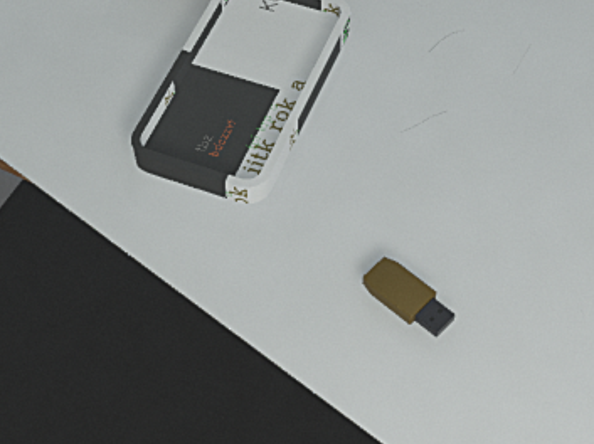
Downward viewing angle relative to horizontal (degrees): 56
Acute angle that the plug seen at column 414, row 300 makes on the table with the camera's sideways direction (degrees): 43
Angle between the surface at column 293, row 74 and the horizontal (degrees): 0
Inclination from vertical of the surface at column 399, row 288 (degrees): 90
